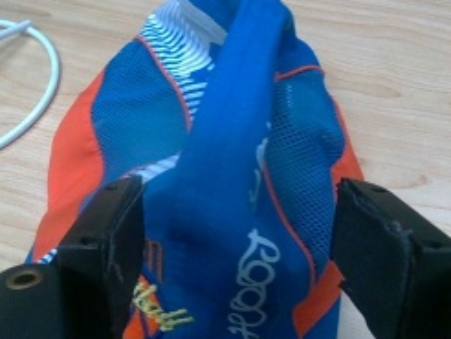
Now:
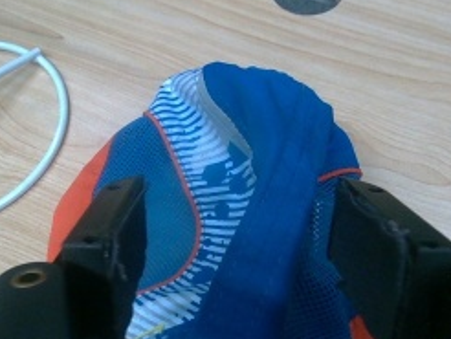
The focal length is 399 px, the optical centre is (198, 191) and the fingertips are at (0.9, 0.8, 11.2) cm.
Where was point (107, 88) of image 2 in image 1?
[94, 49]
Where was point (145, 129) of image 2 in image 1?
[135, 51]
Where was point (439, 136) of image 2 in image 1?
[386, 63]
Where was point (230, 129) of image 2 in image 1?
[211, 28]
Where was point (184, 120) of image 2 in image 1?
[169, 43]
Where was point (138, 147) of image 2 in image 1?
[129, 66]
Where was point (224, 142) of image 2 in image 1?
[206, 47]
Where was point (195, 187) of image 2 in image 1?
[184, 85]
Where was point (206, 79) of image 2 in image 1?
out of view
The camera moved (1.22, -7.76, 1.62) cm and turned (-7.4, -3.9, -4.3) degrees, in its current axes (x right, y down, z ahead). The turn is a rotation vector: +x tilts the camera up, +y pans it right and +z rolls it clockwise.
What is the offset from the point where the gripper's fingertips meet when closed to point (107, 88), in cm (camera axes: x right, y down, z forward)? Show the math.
In image 1: (94, 49)
Lens distortion: small
Without the rotation = (94, 49) rotated by (7.4, 3.9, 4.3) degrees = (131, -16)
Shift in y = -16 - 88 = -104 px
Pixels from centre = -16 - 191 = -207 px
Depth = (focal length * move down - pixels from centre * move ahead) / shift = (399 * (-7.76) - (-207) * 1.62) / (-104) = (-3096.24 - (-335.34)) / (-104) = -2760.9 / (-104) = 26.5 cm
Right of the camera = (x - centre x) * depth / focal length = (107 - 198) * 26.5 / 399 = -6.0 cm
Down from the camera = (y - centre y) * depth / focal length = (88 - 191) * 26.5 / 399 = -6.8 cm
Offset = (right, down, depth) - fingertips = (-6.0, -6.8, 26.5) - (0.9, 0.8, 11.2) = (-6.9, -7.6, 15.3) cm
If I closed now, would that point be between the fingertips? no
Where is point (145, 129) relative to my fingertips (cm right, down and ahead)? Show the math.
In image 1: (135, 51)
Lens distortion: small
Without the rotation = (135, 51) rotated by (7.4, 3.9, 4.3) degrees = (173, -12)
Shift in y = -12 - 129 = -141 px
Pixels from centre = -12 - 191 = -203 px
Depth = (focal length * move down - pixels from centre * move ahead) / shift = (399 * (-7.76) - (-203) * 1.62) / (-141) = (-3096.24 - (-328.86)) / (-141) = -2767.38 / (-141) = 19.6 cm
Right of the camera = (x - centre x) * depth / focal length = (145 - 198) * 19.6 / 399 = -2.6 cm
Down from the camera = (y - centre y) * depth / focal length = (129 - 191) * 19.6 / 399 = -3.0 cm
Offset = (right, down, depth) - fingertips = (-2.6, -3.0, 19.6) - (0.9, 0.8, 11.2) = (-3.5, -3.8, 8.4) cm
If I closed now, would that point be between the fingertips? no
